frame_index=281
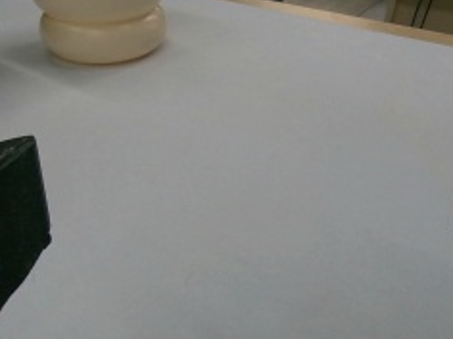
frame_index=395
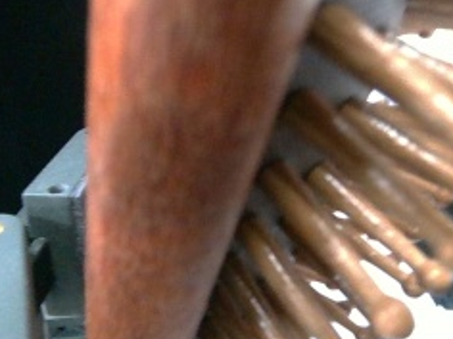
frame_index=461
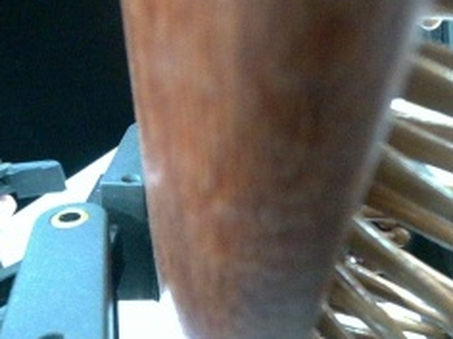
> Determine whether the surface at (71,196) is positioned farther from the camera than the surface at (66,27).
No.
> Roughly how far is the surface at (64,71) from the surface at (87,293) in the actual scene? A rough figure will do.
1.19m.
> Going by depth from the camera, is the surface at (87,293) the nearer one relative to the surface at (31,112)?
Yes.
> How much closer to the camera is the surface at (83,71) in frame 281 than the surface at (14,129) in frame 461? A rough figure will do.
0.82m.
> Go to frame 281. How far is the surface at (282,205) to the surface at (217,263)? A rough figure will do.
0.05m.
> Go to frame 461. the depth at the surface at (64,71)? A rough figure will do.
1.13m.
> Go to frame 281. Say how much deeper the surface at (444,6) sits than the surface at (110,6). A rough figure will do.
1.05m.
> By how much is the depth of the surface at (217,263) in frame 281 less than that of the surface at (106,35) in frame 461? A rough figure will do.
0.97m.
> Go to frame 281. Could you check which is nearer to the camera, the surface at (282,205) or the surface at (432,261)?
The surface at (432,261).
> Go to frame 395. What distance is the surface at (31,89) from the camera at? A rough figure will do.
1.09m.
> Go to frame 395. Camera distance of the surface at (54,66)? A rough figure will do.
1.10m.
